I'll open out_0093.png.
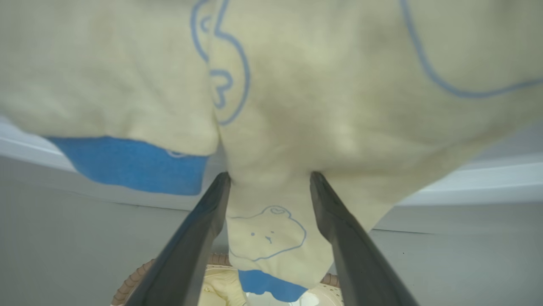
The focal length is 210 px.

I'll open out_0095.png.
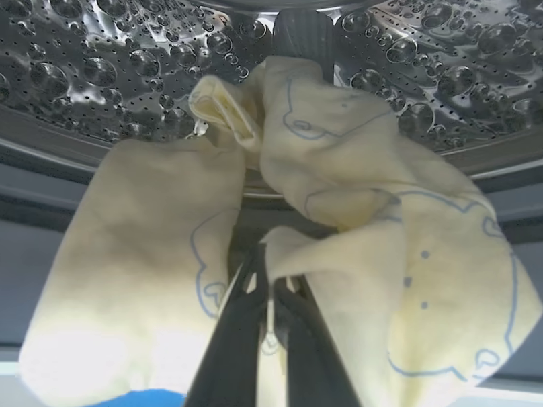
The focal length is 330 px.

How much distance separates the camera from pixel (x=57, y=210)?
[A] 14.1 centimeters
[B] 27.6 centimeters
[A] 14.1 centimeters
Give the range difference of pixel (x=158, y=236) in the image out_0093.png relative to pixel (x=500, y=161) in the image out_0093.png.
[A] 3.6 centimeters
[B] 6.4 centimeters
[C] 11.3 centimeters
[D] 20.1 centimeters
[D] 20.1 centimeters
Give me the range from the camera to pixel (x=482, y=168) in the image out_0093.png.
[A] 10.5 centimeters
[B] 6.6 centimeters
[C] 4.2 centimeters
[A] 10.5 centimeters
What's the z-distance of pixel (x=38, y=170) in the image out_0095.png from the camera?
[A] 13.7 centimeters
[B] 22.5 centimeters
[A] 13.7 centimeters
